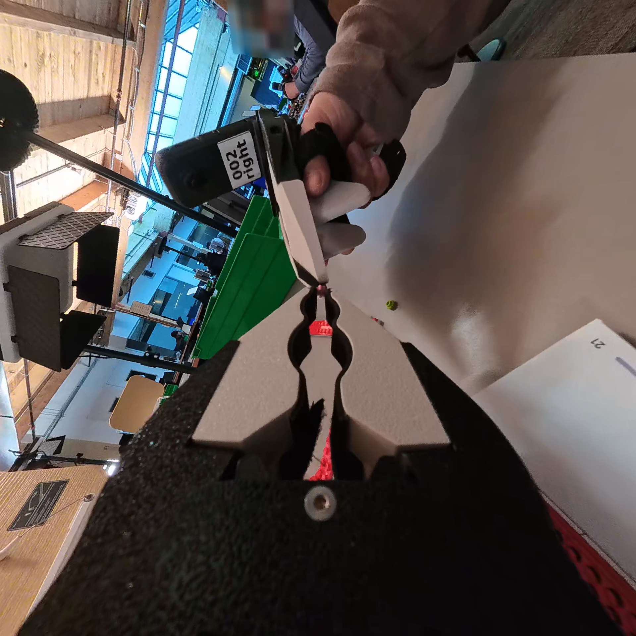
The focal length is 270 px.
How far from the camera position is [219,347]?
508 millimetres

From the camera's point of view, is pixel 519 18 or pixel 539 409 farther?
pixel 519 18

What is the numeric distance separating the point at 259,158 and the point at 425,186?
147mm

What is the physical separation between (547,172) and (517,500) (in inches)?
6.37

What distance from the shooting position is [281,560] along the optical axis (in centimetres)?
4.3

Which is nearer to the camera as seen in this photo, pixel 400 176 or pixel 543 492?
pixel 543 492

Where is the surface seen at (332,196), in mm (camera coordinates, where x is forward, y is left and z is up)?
(169, -9, 77)

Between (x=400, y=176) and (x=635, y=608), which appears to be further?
(x=400, y=176)

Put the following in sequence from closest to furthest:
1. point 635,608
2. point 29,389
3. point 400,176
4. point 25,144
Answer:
point 635,608
point 400,176
point 25,144
point 29,389

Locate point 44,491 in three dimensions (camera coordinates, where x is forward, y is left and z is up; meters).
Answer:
(0.409, 0.419, -0.266)

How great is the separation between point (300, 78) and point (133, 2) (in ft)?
15.570

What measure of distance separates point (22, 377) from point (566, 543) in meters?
7.318

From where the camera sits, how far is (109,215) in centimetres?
54.3

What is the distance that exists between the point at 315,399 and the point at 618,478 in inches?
8.09

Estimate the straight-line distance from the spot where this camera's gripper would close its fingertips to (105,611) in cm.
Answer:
13.1

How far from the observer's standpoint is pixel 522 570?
42 millimetres

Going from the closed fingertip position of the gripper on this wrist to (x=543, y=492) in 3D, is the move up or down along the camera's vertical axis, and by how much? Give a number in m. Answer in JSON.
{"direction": "down", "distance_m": 0.079}

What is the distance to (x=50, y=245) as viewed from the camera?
0.418 m

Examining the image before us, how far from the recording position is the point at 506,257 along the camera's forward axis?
0.142 m

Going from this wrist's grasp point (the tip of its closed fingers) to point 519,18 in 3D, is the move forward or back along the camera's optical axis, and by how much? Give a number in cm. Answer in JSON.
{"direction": "forward", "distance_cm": 102.4}

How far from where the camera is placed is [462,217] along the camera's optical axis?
0.586 ft

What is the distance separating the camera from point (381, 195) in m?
0.218

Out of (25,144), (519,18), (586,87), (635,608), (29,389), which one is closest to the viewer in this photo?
(635,608)

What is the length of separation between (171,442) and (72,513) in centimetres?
52.7

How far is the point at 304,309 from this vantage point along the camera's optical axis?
0.380 ft

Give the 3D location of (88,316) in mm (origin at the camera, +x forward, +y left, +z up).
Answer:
(675, 580, 4)

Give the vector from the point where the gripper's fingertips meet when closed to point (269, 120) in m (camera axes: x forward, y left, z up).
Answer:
(0.021, 0.031, 0.113)
